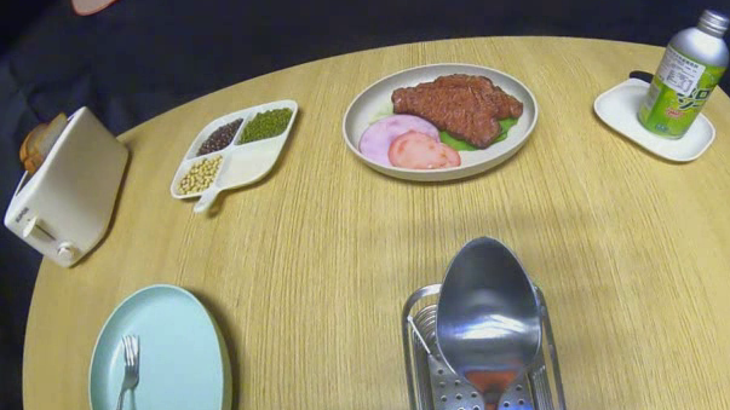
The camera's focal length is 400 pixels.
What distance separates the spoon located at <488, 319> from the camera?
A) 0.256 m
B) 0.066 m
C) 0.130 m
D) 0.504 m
C
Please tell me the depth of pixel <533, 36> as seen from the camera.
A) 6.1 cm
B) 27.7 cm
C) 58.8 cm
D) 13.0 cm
C
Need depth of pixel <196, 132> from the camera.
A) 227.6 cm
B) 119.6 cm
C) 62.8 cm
C
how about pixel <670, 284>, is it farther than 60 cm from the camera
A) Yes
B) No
B
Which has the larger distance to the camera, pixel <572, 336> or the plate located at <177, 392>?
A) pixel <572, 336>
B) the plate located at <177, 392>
B
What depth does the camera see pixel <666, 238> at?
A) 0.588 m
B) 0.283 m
B
